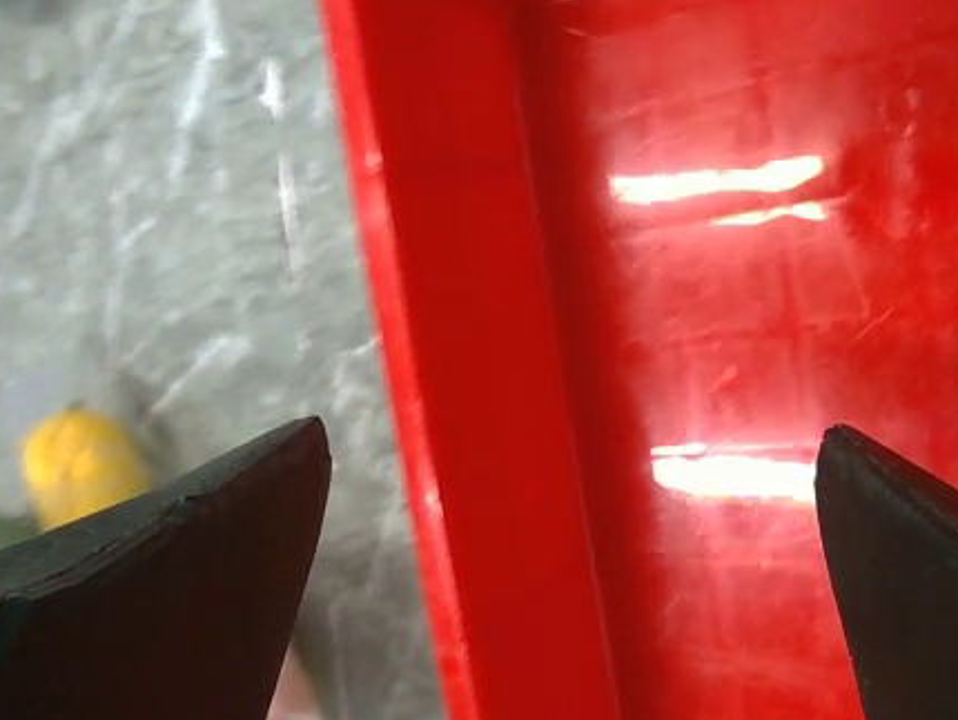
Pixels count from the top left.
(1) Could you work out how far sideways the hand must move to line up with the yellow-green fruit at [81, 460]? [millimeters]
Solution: Left by 233mm
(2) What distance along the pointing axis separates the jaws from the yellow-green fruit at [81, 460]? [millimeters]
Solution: Approximately 128mm
